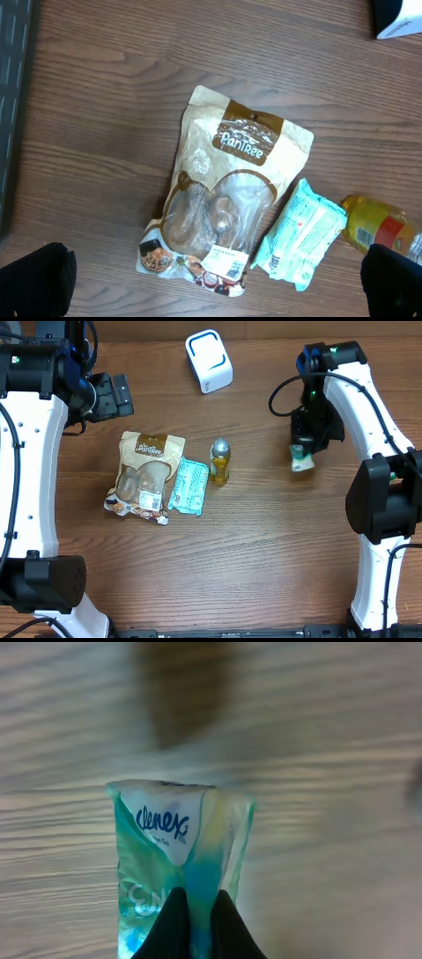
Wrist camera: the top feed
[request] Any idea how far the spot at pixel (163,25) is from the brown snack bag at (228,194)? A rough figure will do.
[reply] The spot at pixel (163,25) and the brown snack bag at (228,194) sit about 21 cm from each other.
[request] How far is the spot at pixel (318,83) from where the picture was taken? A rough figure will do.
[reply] The camera is separated from the spot at pixel (318,83) by 35 cm.
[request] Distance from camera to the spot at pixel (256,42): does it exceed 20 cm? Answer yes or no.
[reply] yes
